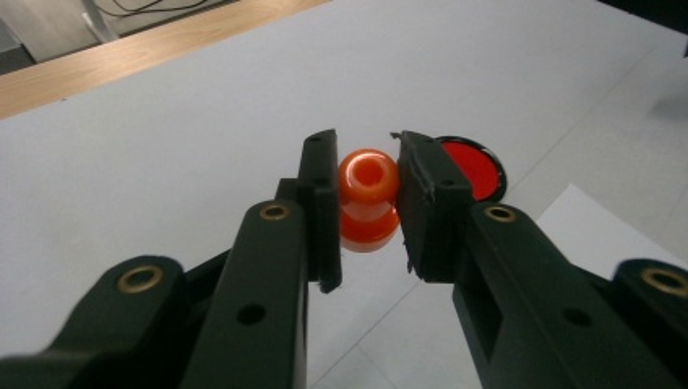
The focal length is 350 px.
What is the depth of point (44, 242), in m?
0.207
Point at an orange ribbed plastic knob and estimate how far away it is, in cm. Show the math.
Position in the image: (369, 174)
Edge pixels: (369, 149), (369, 252)
Span in pixels = 252 − 149 = 103 px
Actual span ≈ 3.5 cm
Depth = focal length × actual span / span in pixels = 350 × 3.5 / 103 = 11.9 cm
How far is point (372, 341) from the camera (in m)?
0.188
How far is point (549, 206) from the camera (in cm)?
25.3
